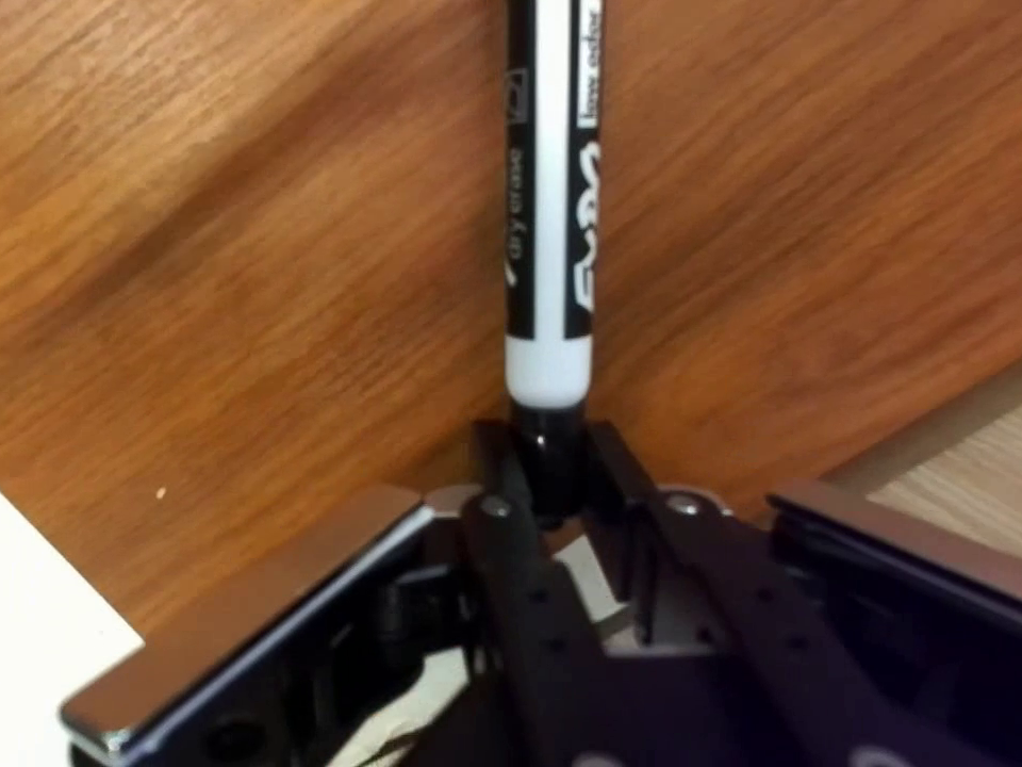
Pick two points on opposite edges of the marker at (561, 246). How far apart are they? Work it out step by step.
True size ≈ 1.7 cm
Endpoints: (505, 245), (597, 247)
Size in pixels = √((597 - 505)² + (247 - 245)²) = 92 px
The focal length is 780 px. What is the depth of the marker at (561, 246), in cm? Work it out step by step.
Depth = focal length × true size / size in pixels = 780 × 1.7 / 92 = 14.4 cm
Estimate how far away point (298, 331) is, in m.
0.180
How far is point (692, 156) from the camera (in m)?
0.169
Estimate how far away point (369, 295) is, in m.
0.177
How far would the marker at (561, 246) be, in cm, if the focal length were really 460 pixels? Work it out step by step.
Depth = focal length × true size / size in pixels = 460 × 1.7 / 92 = 8.5 cm
